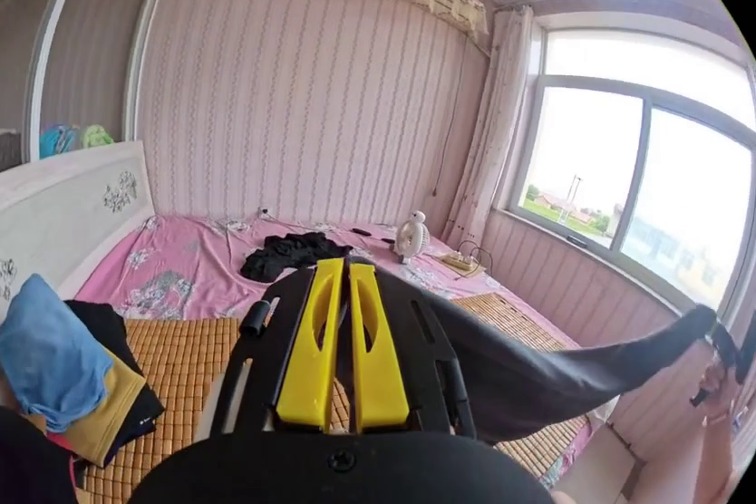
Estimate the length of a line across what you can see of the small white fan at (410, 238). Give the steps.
Actual size ≈ 28.7 cm
Edges: (395, 253), (425, 225)
Apparent size = √((425 − 395)² + (253 − 225)²) = 41 px
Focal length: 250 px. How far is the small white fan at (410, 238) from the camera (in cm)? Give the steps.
Distance = focal length × actual size ÷ apparent size = 250 × 28.7 ÷ 41 = 175.0 cm
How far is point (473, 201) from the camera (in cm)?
236.7
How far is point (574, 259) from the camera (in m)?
1.575
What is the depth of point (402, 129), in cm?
211.0
